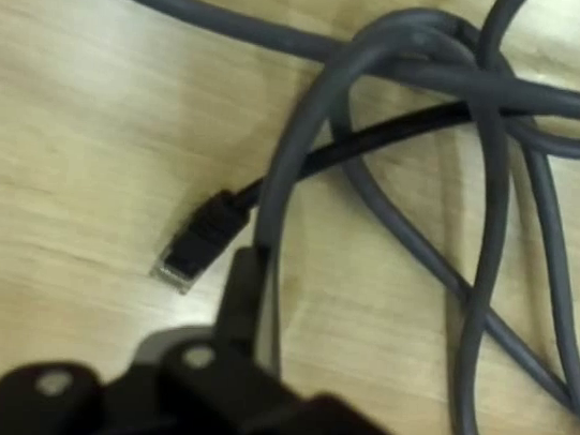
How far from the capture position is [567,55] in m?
0.208

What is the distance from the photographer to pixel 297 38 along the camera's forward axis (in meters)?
0.198

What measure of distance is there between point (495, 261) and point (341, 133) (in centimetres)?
5.8

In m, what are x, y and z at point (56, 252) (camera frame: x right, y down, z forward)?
(-0.064, 0.009, 0.222)

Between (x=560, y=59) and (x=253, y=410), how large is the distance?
0.150m

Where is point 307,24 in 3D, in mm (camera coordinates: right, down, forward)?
(5, -50, 202)

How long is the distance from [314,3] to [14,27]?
74 mm

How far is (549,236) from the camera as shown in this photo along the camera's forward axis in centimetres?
22.0

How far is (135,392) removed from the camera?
11.5 centimetres

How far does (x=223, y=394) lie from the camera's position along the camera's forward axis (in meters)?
0.106

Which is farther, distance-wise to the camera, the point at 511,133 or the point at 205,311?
the point at 205,311

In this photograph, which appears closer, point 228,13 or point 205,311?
point 228,13

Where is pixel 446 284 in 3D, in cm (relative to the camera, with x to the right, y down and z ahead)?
(4.6, 2.0, 22.8)

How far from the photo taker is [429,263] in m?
0.224

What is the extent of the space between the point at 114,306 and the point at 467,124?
0.368 ft

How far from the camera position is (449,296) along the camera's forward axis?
0.234 meters

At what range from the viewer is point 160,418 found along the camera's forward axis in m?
0.111

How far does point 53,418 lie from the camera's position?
101 millimetres

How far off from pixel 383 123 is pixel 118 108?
6.9cm

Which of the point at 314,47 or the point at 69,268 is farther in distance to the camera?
the point at 69,268
